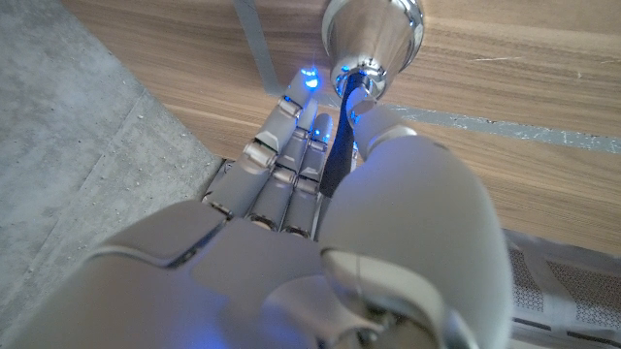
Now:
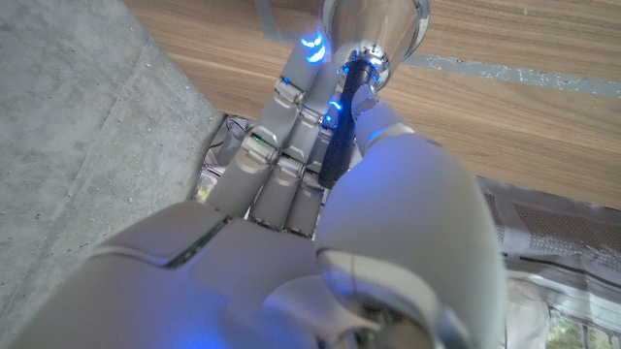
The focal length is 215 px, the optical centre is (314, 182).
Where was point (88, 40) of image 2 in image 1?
[72, 97]
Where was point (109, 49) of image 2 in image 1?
[96, 105]
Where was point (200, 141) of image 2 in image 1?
[195, 188]
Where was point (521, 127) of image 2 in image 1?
[559, 186]
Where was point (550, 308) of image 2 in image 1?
out of view
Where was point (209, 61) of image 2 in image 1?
[206, 112]
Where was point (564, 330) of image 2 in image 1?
out of view
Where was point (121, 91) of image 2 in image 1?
[107, 147]
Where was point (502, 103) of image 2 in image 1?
[538, 163]
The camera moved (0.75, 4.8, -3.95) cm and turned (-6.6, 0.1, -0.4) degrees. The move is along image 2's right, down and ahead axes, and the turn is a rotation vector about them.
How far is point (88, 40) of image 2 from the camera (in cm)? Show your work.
Same point in image 1: (72, 97)
Lens distortion: small, but non-square pixels can throw off triangulation
Estimated depth ~ 28.8 cm
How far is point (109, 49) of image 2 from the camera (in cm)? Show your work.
Same point in image 1: (96, 105)
Lens distortion: small, but non-square pixels can throw off triangulation
Estimated depth ~ 31.1 cm
